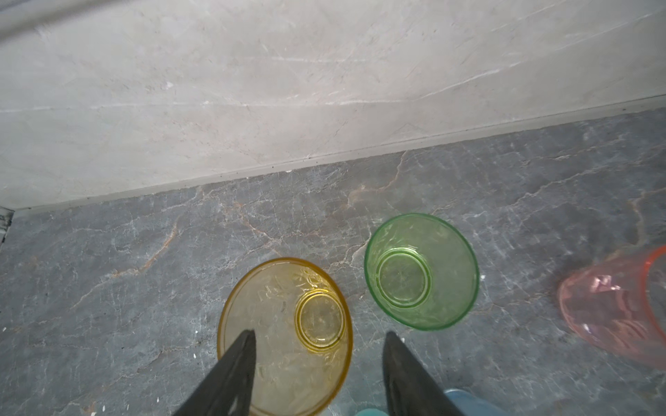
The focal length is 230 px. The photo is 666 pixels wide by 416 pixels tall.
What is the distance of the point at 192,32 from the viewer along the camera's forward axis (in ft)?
0.637

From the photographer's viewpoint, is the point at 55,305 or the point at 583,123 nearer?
the point at 583,123

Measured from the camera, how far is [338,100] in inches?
10.48

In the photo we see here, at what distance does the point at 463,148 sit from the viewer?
11.84 inches

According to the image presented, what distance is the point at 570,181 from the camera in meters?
0.264

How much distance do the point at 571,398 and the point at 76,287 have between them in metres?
0.599

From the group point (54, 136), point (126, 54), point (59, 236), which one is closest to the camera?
point (126, 54)

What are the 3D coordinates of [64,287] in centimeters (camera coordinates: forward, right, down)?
(34.7, -37.9, 11.1)

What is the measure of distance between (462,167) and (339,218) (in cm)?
16.6

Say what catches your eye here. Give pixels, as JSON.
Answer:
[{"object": "tall amber glass", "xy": [284, 335]}]

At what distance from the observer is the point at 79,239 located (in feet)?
1.225

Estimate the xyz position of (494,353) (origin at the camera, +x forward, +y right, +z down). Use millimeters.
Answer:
(225, 172, 132)

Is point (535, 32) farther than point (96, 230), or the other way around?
point (96, 230)

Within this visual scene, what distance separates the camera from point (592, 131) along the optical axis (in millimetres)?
278

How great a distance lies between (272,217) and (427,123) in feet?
0.783

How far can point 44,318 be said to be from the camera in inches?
13.23

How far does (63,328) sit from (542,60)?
665mm

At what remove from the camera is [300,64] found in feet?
0.739
